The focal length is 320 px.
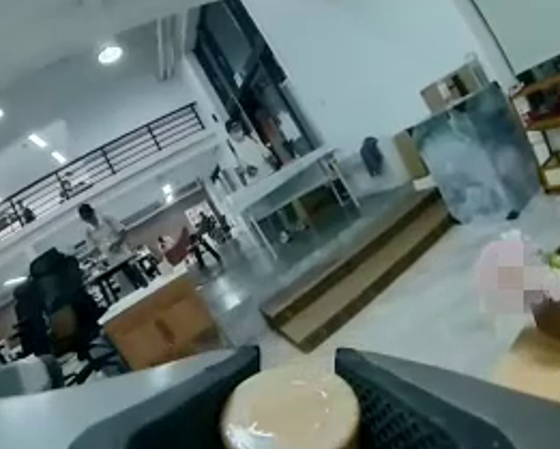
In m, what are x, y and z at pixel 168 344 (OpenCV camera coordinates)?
(-0.683, 0.741, 1.904)

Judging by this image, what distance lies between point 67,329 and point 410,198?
3.18m

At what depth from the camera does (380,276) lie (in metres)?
2.03

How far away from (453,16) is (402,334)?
214.0 centimetres

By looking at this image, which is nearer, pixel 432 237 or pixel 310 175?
pixel 432 237

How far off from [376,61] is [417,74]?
46.3 centimetres

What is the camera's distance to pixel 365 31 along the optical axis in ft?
8.44

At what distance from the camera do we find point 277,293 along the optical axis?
8.158 ft

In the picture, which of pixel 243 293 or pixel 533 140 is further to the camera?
pixel 243 293

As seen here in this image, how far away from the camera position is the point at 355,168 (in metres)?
3.55

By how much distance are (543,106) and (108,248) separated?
15.378 feet

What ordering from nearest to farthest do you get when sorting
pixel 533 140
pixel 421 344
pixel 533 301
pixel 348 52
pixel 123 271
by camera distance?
1. pixel 533 301
2. pixel 421 344
3. pixel 533 140
4. pixel 348 52
5. pixel 123 271

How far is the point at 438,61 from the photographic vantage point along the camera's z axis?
7.084 feet

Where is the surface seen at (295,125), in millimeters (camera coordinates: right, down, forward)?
(242, -1635, 5177)

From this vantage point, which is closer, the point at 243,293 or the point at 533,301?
the point at 533,301

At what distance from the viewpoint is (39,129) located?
5.36 metres

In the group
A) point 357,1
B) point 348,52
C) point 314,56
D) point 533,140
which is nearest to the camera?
point 533,140

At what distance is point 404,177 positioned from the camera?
121.38 inches

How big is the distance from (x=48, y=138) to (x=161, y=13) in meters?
4.72

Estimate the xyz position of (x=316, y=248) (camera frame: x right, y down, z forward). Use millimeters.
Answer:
(315, 208, 2792)

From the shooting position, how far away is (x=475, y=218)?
2.02 m

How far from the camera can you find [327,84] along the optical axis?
3466mm

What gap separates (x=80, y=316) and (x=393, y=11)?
11.991 feet
